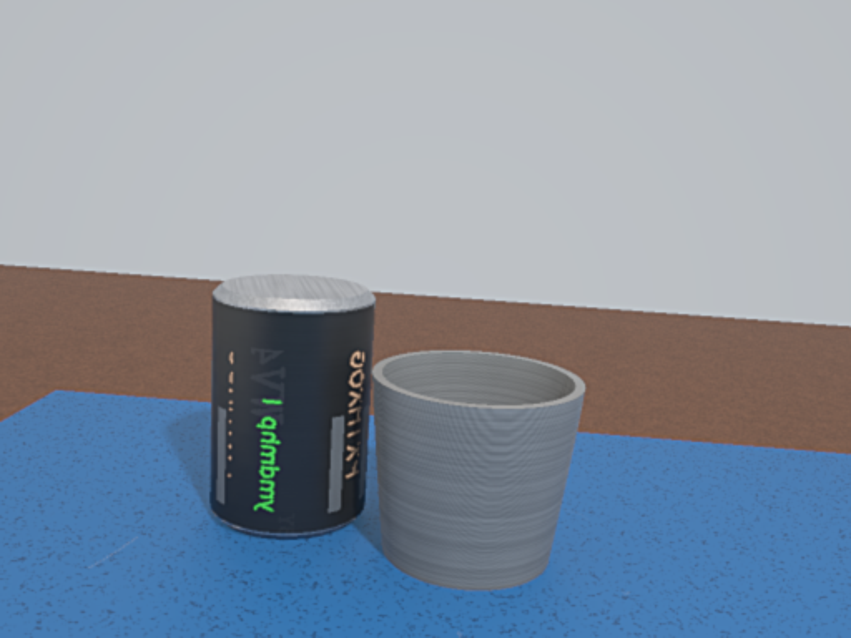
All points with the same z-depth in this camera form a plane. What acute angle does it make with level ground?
Approx. 78°.
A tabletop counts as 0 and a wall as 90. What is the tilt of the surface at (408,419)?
Approx. 85°.
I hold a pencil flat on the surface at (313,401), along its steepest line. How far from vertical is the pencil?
Approx. 0°.
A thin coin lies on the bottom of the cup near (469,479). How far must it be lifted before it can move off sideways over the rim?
Approx. 7.8 cm.
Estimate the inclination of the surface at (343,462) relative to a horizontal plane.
Approx. 90°.
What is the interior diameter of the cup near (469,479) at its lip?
Approx. 8.4 cm.
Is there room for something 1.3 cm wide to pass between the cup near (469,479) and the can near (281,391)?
No.
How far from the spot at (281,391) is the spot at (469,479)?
Approx. 9.1 cm.
